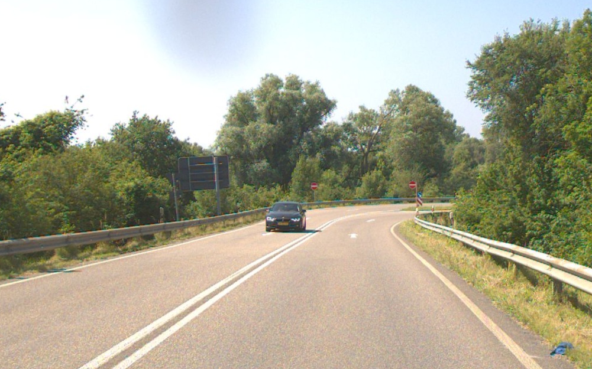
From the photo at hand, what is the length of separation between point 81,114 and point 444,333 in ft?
134

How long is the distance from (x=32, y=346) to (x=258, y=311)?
3.70 meters

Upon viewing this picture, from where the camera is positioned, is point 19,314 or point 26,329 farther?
point 19,314

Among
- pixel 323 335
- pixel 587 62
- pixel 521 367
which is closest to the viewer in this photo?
pixel 521 367

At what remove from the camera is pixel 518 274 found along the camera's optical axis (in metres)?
18.4

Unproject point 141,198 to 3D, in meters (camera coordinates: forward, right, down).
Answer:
(56.24, -8.93, 0.74)

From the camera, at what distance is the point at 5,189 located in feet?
108

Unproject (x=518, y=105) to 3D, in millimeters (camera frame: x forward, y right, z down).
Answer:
(66627, 15753, -5340)

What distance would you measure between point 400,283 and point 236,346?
814 cm

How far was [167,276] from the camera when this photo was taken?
62.6ft

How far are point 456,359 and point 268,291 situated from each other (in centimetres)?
700

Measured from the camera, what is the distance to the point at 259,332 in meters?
11.2

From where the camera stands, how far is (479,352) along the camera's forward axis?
966 cm

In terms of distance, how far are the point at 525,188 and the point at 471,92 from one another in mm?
26936

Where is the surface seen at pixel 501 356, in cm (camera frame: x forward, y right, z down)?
(936, 204, 164)

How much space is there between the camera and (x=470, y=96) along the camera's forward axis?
68.9 metres

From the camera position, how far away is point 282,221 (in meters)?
47.2

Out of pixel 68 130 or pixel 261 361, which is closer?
pixel 261 361

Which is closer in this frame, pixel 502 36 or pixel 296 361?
pixel 296 361

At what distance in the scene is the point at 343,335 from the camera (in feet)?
36.1

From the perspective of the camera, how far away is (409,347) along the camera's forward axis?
393 inches

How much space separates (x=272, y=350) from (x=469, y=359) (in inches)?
79.3

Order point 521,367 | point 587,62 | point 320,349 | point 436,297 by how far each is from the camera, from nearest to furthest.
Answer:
point 521,367
point 320,349
point 436,297
point 587,62
